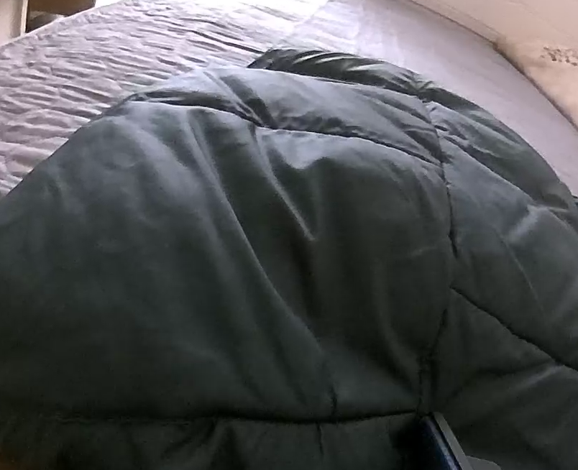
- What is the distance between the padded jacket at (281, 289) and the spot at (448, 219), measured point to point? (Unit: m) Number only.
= 0.056
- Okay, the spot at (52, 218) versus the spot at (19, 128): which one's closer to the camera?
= spot at (52, 218)
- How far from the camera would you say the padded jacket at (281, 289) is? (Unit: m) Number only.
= 0.098
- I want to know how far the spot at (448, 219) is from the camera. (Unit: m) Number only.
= 0.123
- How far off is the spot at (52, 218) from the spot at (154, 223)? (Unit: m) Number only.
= 0.023
